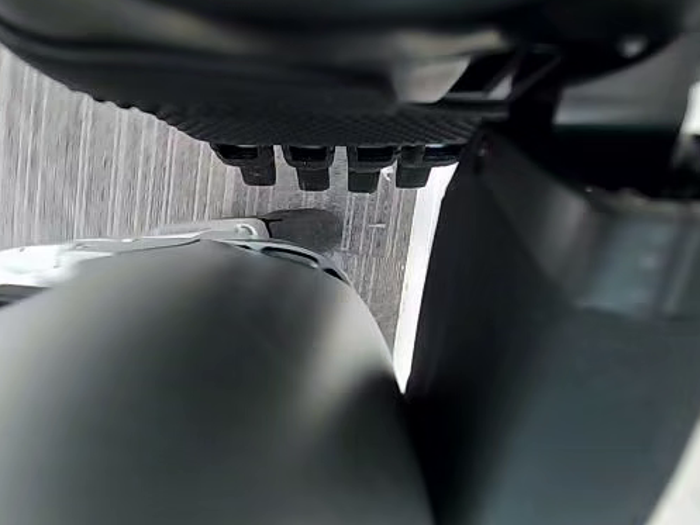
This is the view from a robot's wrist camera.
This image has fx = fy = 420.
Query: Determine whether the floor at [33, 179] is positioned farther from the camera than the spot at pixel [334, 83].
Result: Yes.
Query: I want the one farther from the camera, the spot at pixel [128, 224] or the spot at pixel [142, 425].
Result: spot at pixel [128, 224]
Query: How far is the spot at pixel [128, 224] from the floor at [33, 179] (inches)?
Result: 5.7
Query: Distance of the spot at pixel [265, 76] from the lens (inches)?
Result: 2.4
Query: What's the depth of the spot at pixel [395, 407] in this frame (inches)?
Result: 3.2
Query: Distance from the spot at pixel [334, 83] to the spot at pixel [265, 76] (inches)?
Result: 0.4
